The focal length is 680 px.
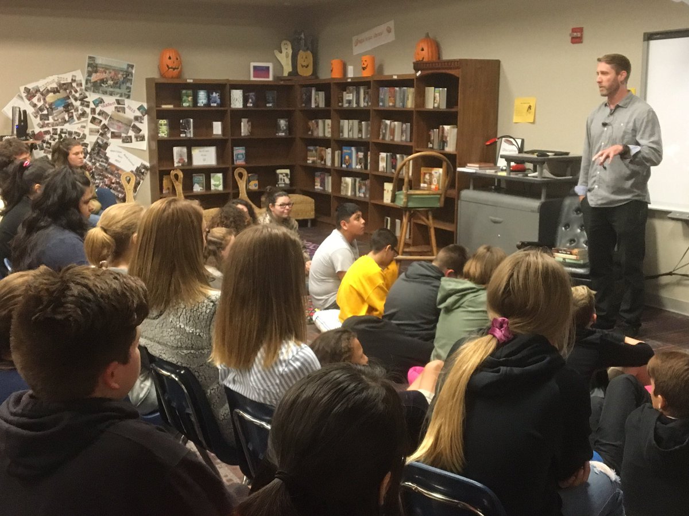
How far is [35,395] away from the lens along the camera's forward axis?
1146 mm

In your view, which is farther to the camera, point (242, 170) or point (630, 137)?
point (242, 170)

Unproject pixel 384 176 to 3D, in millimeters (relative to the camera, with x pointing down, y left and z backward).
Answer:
(-913, -452, -7582)

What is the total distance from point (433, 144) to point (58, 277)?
568 cm

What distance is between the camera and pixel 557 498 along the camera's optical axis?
1.62m

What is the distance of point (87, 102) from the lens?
7812 mm

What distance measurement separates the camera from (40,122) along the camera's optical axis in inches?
299

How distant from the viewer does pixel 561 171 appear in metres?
5.32

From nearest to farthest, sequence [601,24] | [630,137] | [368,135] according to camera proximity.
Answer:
[630,137] < [601,24] < [368,135]

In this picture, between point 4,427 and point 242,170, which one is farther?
point 242,170

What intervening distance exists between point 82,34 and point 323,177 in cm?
323

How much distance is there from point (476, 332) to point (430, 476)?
0.63m

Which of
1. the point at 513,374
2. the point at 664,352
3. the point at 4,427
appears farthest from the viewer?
the point at 664,352

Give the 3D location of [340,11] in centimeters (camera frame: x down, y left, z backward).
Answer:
(-301, 5, -828)

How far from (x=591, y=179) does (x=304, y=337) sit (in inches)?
128

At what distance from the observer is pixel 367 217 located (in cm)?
784

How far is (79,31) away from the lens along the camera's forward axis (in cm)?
765

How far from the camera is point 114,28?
308 inches

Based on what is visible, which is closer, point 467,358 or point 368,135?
point 467,358

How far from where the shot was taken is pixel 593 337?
2432 millimetres

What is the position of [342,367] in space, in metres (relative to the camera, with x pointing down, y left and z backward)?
(0.17, 0.00, -1.06)

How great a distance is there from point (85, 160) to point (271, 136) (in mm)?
2243

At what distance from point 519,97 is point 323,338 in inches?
172
